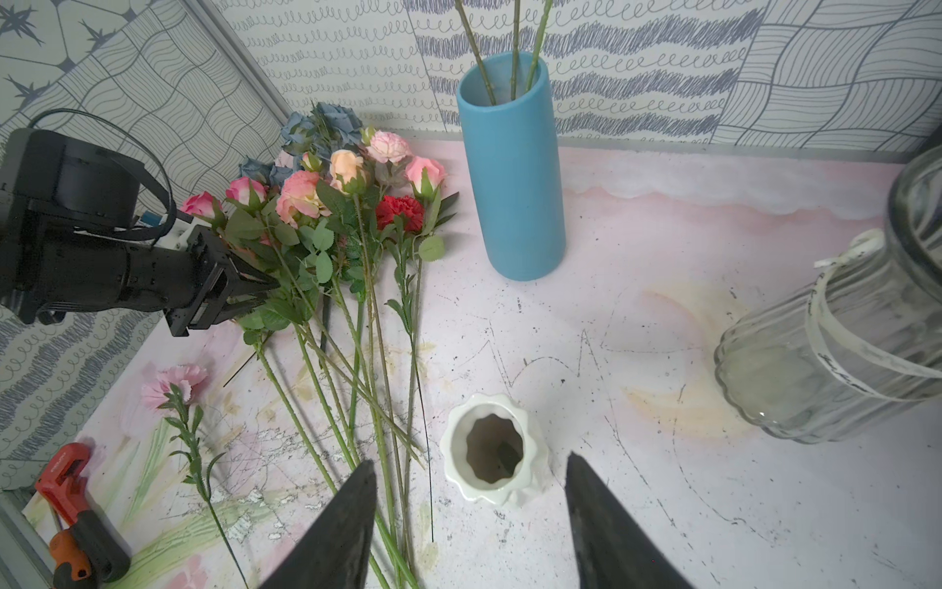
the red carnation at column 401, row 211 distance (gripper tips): 392 mm.
